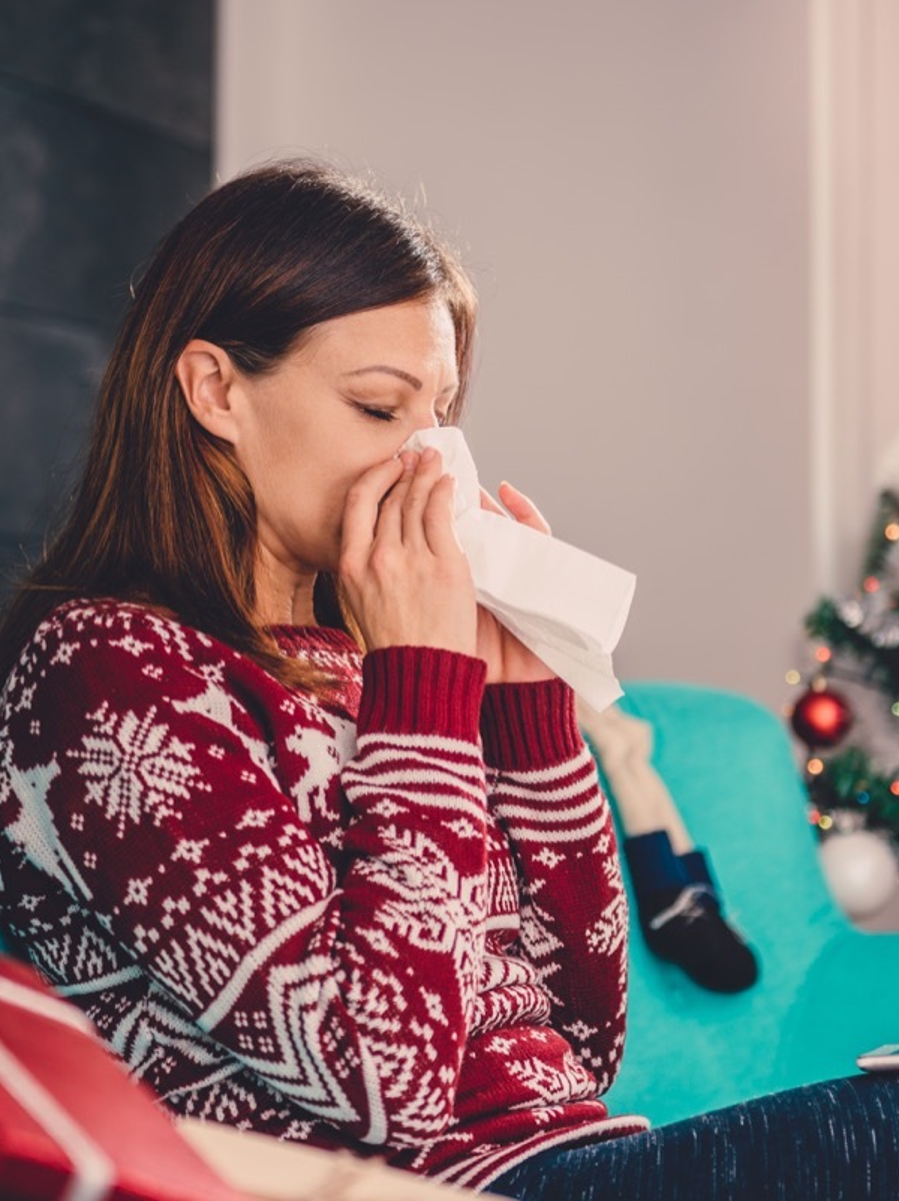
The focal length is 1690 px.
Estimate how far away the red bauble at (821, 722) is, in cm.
292.8
